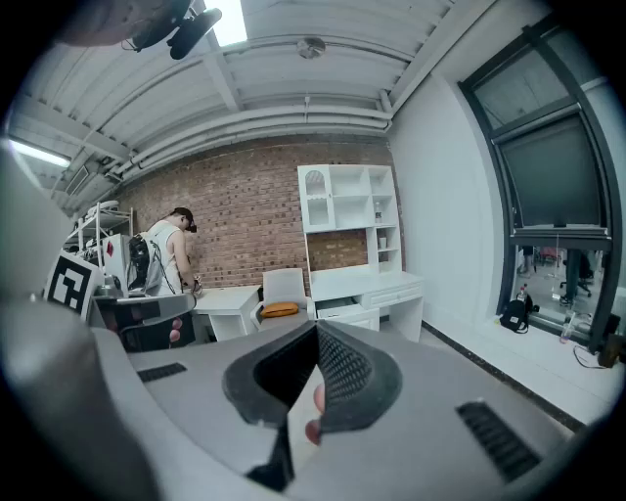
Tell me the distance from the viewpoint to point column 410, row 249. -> 1.64 m
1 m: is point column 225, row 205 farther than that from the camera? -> Yes
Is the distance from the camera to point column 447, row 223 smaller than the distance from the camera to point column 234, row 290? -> Yes
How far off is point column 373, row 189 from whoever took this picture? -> 1.55 m
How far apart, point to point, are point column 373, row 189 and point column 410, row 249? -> 0.85 m
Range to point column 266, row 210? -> 1.61 m
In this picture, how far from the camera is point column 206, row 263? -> 1.58 m
